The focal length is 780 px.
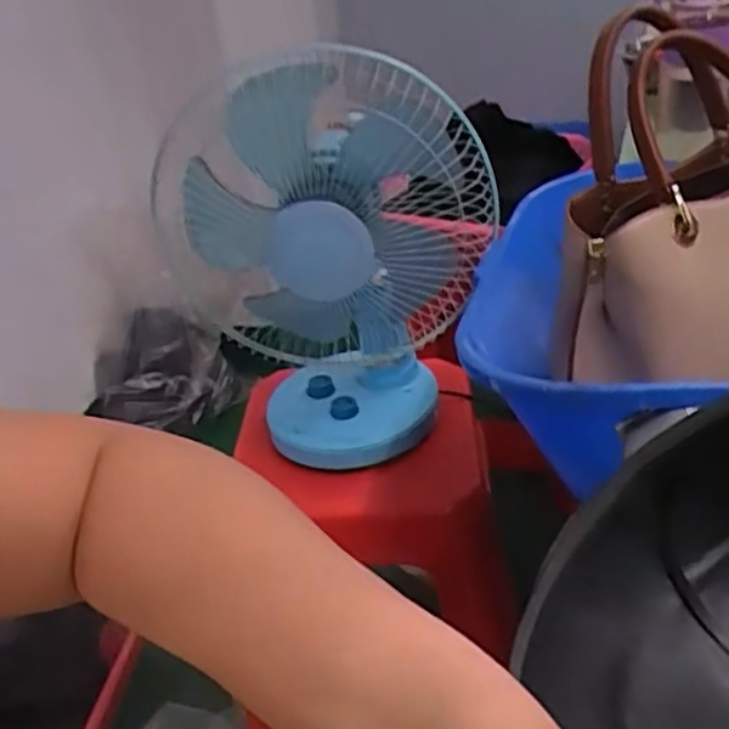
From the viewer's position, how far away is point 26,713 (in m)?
1.133

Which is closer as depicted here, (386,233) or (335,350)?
(386,233)

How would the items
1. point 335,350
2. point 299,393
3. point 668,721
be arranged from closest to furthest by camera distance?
point 668,721 → point 335,350 → point 299,393

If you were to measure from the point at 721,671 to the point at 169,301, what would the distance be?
1.515 m

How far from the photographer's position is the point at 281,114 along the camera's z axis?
73.6 cm

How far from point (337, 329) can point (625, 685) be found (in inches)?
21.97

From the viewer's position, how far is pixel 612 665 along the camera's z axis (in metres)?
0.304

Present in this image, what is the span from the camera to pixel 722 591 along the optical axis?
0.312 meters

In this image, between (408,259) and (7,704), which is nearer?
(408,259)

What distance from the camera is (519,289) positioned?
777 mm

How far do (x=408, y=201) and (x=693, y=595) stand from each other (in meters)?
0.497

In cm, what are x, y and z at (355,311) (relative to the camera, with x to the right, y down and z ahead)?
(-0.9, -5.4, 79.0)

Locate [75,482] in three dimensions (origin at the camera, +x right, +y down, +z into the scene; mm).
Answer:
(-118, 48, 318)

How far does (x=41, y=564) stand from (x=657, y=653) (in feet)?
0.817

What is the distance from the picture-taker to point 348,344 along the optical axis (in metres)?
0.835

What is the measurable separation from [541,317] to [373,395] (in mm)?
258

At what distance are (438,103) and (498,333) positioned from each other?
0.703ft

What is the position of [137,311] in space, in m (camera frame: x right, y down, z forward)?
(-0.507, -0.118, 1.741)

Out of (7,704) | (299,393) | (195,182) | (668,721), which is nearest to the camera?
(668,721)

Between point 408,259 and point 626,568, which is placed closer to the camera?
point 626,568

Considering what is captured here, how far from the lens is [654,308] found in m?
0.585

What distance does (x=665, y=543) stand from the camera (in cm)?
31.6

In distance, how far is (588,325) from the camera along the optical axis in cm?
61.7
